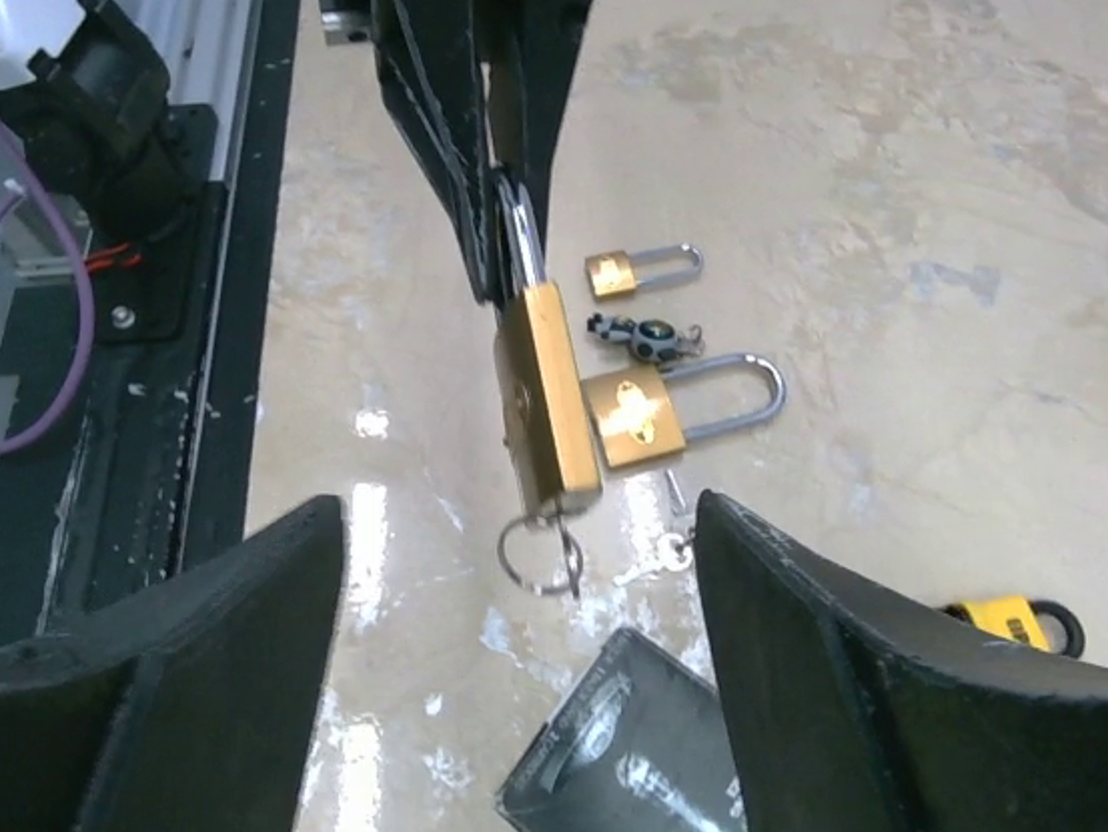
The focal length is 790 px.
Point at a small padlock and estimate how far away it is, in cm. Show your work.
Location: (614, 271)
Opposite edges: (589, 278), (702, 257)
Size in pixels = √((702 − 589)² + (278 − 257)²) = 115 px
Real size ≈ 7.7 cm
Distance from the camera = focal length × real size / size in pixels = 790 × 7.7 / 115 = 52.9 cm
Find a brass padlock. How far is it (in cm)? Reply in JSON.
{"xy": [545, 422], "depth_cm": 17.8}
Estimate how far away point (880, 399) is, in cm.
45.8
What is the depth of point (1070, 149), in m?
0.531
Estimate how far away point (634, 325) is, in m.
0.466
